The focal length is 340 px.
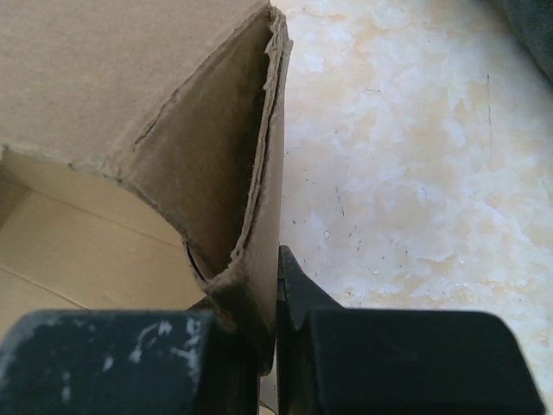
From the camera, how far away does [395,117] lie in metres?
0.28

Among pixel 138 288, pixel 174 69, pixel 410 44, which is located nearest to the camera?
pixel 174 69

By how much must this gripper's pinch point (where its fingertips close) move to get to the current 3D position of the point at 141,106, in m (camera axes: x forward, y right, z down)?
(-0.092, -0.019, -0.038)

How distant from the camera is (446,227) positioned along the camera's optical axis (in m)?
0.25

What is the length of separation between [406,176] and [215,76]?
0.744 ft

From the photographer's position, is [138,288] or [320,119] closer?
[138,288]

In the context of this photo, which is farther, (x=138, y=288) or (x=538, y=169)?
(x=538, y=169)

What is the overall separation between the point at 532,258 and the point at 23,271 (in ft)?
1.20

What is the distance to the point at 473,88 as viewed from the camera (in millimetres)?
278

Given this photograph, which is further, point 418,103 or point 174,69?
point 418,103

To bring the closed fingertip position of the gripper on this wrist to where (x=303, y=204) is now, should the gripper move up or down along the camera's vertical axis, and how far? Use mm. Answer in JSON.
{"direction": "up", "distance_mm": 25}

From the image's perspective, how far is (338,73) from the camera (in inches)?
11.27

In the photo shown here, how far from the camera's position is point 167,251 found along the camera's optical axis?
0.747 feet

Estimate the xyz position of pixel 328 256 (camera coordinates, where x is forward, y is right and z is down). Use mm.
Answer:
(253, 39, 34)

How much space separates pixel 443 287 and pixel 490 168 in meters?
0.10

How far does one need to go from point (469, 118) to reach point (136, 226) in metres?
0.27

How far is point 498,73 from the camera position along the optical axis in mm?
280

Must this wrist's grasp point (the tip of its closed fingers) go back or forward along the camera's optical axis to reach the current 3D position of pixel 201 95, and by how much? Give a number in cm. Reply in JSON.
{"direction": "back", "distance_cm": 8.5}

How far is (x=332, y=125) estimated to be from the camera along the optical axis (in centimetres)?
27.6

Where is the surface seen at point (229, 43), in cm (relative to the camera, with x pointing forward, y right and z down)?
(7.2, -1.0, -3.6)

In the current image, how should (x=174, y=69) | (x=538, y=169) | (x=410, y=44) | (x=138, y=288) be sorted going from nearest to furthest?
(x=174, y=69) < (x=138, y=288) < (x=538, y=169) < (x=410, y=44)

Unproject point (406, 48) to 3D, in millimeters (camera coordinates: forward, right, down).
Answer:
(288, 112, -139)

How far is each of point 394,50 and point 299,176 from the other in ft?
0.46

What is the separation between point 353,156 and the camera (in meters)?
0.27

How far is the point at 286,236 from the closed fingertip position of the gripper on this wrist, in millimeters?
109

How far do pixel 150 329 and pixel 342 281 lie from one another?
22.8cm

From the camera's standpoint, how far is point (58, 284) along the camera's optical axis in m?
0.23
